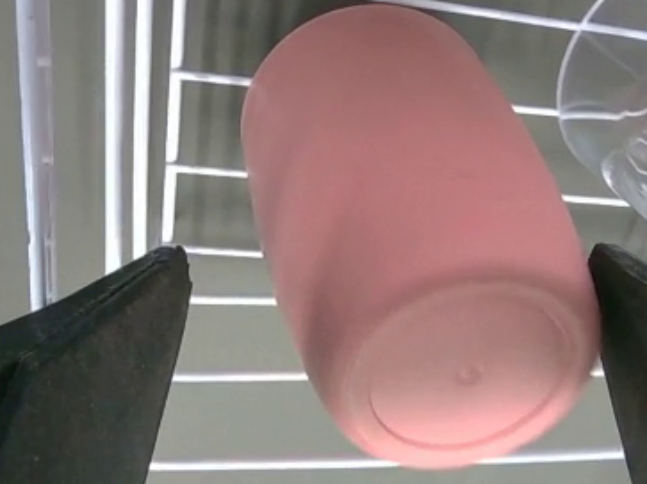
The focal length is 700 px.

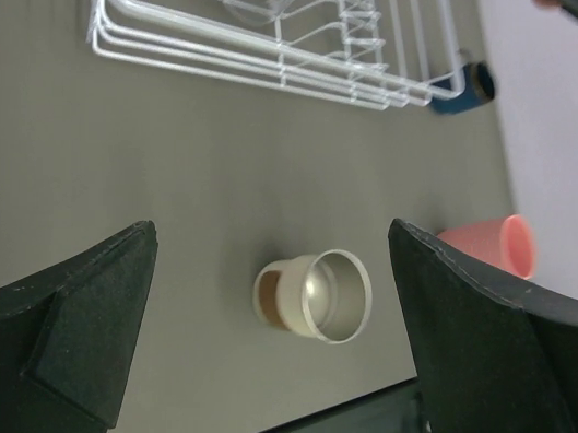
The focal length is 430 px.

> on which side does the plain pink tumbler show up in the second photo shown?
Right.
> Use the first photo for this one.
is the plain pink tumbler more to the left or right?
Right.
